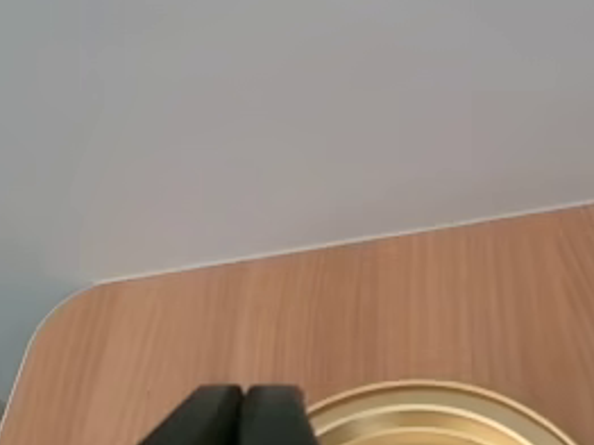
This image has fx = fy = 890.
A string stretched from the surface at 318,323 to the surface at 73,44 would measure 19.7 centimetres.
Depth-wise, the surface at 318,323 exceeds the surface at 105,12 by 8.7 centimetres.
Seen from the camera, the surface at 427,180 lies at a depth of 48.1 centimetres.
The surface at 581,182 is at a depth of 47.4 centimetres.
